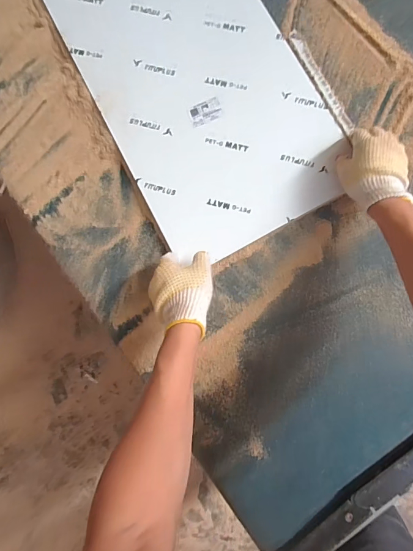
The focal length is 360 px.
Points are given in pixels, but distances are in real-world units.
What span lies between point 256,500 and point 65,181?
0.647 m

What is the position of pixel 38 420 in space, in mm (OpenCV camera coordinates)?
(-625, 550, 1473)

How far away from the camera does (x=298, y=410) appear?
1.896 feet

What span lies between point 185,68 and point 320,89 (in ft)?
0.797

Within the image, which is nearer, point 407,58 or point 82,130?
point 407,58

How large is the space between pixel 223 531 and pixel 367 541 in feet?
2.815

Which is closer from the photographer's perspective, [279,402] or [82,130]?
[279,402]

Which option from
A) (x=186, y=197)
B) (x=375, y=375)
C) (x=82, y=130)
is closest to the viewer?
(x=375, y=375)

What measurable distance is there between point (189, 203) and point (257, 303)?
207mm

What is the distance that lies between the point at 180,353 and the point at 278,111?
1.429ft

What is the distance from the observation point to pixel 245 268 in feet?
2.025

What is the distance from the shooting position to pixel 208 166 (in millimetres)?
631

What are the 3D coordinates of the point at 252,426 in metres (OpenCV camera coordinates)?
(0.079, 0.248, 0.597)

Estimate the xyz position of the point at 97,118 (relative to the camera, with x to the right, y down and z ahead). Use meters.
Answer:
(-0.194, -0.289, 0.682)

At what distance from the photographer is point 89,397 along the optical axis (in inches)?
57.42

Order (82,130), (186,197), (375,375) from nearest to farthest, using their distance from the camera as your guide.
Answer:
1. (375,375)
2. (186,197)
3. (82,130)

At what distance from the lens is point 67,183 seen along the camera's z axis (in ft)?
2.291

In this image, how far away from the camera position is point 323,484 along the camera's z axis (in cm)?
56.8

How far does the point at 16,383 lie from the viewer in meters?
1.610

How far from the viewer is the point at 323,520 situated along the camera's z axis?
553mm

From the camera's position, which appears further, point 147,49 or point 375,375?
point 147,49

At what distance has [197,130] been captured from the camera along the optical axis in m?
0.638

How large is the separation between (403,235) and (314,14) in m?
0.459
